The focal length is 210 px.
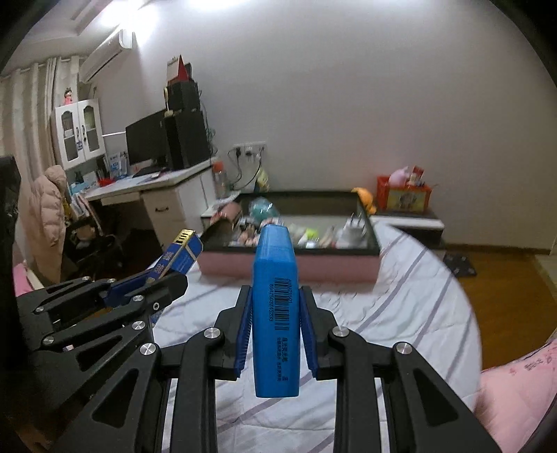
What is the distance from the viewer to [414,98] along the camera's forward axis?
898 mm

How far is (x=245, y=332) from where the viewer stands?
3.49 inches

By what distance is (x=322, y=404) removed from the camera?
14.9cm

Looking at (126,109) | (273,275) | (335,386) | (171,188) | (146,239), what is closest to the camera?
(273,275)

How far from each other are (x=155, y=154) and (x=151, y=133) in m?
0.17

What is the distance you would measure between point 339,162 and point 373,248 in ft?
3.81

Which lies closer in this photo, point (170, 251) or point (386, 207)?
point (170, 251)

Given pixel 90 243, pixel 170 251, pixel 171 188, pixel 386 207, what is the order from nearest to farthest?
pixel 170 251
pixel 171 188
pixel 386 207
pixel 90 243

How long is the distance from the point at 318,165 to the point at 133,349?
54.71 inches

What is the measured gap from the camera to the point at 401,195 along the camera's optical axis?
3.478ft

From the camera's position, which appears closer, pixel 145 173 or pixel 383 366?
pixel 383 366

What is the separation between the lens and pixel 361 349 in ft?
0.22

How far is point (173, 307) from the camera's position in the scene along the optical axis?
0.901 feet

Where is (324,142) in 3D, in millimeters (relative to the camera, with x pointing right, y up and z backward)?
(316, 601, -1222)

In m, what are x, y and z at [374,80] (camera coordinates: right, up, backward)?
(0.604, 0.952, -0.920)

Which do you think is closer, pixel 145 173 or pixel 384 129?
pixel 384 129

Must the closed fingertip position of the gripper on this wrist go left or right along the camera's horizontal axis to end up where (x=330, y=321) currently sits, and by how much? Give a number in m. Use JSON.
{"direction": "right", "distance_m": 0.024}

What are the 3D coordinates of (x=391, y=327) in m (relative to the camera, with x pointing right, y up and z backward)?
(0.137, -0.102, -0.208)

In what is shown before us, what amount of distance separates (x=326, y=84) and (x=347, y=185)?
2.221 ft

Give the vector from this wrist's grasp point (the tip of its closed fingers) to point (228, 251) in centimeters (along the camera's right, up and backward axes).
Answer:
(-6.6, 1.8, -17.6)

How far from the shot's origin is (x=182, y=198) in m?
1.09

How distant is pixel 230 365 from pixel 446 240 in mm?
1842

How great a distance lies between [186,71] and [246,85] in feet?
1.38

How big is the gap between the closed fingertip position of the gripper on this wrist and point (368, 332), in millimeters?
151

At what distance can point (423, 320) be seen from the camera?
20.2 centimetres

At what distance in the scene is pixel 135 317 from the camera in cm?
8.7

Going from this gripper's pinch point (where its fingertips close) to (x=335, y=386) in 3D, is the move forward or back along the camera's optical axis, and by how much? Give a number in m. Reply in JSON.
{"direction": "forward", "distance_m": 0.035}
